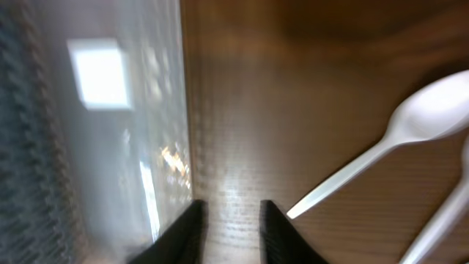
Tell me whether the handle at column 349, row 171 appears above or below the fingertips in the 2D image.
The handle at column 349, row 171 appears above the fingertips in the 2D image.
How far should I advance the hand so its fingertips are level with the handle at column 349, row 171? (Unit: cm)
Roughly 9.2 cm.
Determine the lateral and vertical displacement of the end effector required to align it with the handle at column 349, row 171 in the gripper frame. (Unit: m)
You'd move 0.096 m to the right and 0.040 m down.
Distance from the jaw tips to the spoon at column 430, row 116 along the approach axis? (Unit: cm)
Roughly 9.3 cm ahead of the tips.
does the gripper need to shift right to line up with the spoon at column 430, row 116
Yes
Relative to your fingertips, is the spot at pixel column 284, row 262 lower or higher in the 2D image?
The spot at pixel column 284, row 262 is lower in the 2D image.
